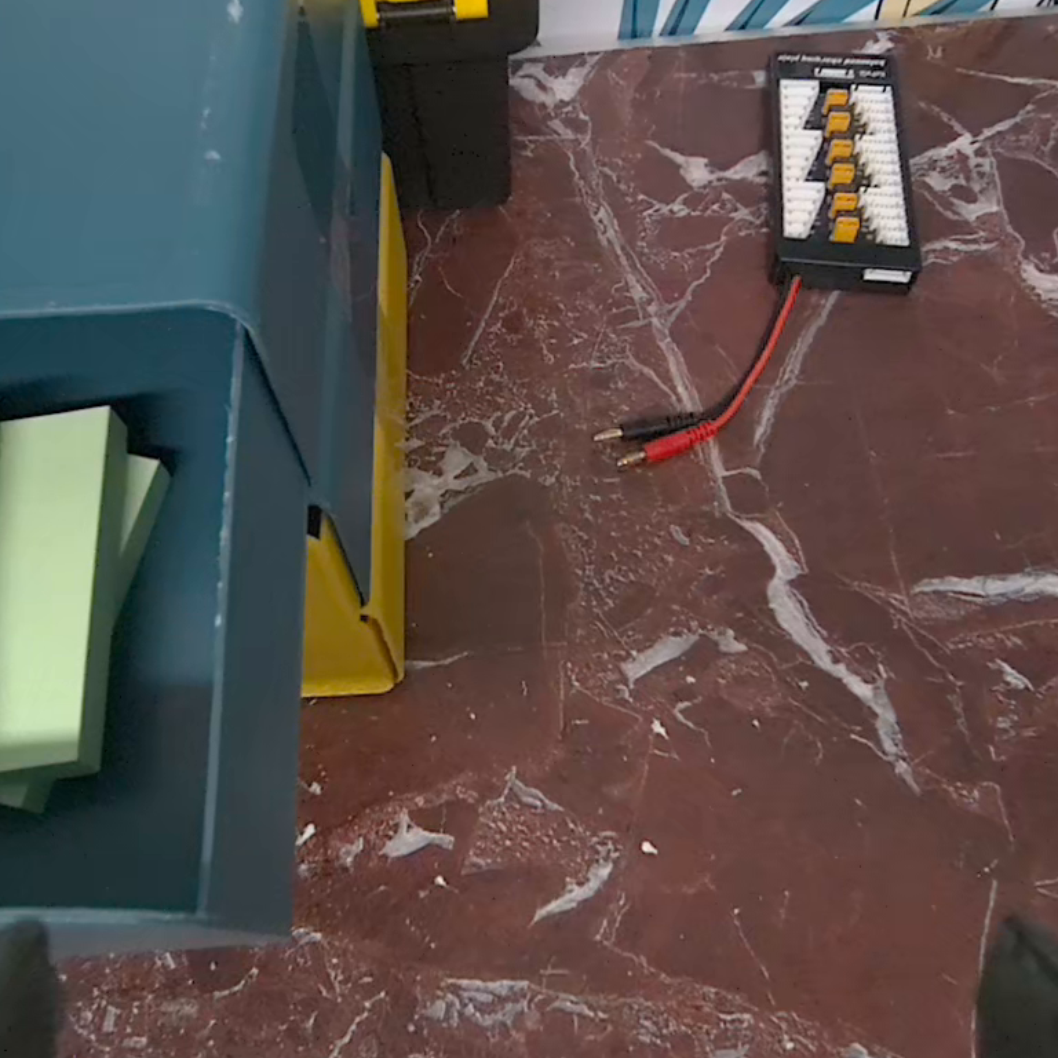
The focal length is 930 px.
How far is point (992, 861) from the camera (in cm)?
32.7
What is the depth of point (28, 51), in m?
0.219
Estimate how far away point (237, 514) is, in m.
0.168
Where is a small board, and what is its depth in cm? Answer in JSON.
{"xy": [842, 215], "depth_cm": 45.1}
